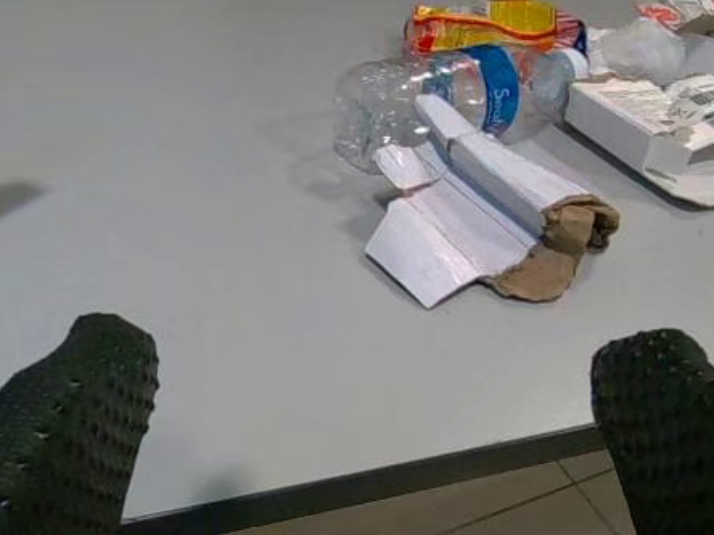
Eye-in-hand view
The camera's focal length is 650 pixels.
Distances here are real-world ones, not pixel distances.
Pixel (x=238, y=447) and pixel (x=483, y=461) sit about 7.7 centimetres from each other.
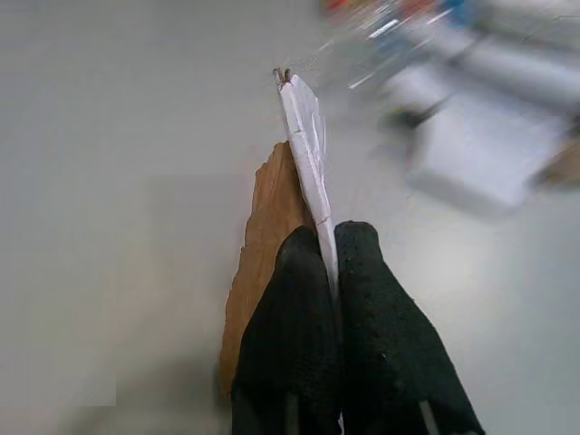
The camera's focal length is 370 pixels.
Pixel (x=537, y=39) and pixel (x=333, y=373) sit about 26.5 centimetres from each other.
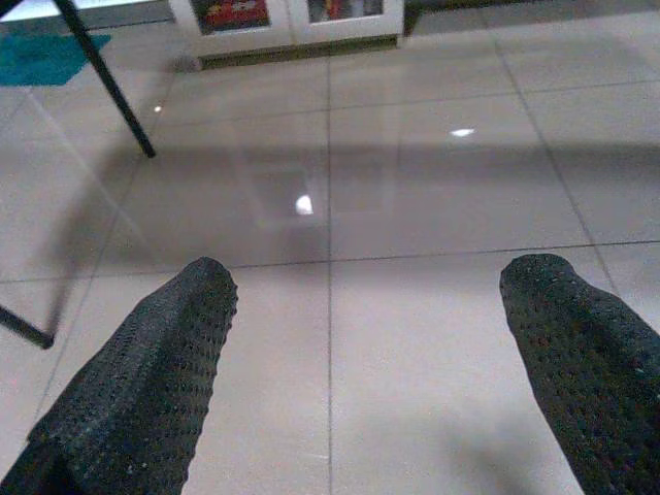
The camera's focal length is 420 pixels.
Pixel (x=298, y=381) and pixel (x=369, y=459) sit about 18.4 centimetres from each other.
